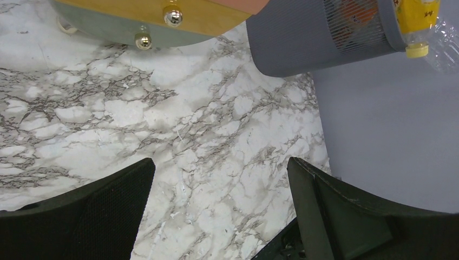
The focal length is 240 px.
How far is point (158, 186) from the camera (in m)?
0.382
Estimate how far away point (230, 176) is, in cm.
49.6
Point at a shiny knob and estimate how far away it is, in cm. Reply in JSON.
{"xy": [172, 13], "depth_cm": 26.3}
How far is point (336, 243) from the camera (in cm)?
8.4
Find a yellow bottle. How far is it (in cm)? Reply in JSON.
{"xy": [416, 12], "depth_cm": 36.5}
